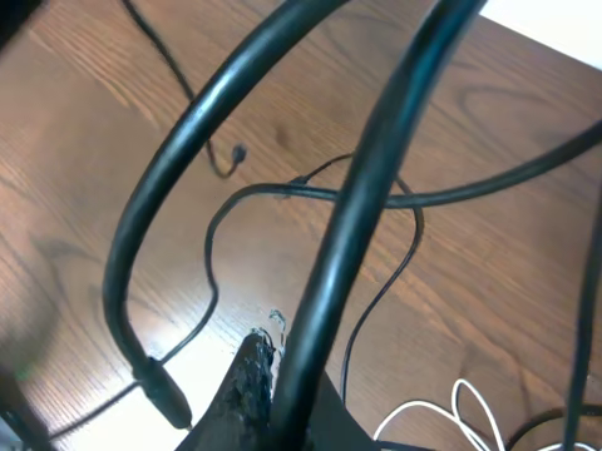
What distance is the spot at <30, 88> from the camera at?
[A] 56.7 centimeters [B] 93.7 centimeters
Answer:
A
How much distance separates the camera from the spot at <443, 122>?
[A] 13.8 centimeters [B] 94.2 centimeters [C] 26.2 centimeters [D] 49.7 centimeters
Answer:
D
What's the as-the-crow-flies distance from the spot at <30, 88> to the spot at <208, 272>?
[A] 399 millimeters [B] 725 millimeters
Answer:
A
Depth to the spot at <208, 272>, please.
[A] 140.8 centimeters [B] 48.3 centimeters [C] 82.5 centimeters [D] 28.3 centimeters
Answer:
B
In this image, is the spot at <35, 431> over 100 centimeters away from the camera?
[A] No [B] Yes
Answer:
A
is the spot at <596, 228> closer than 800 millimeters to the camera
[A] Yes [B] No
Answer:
A
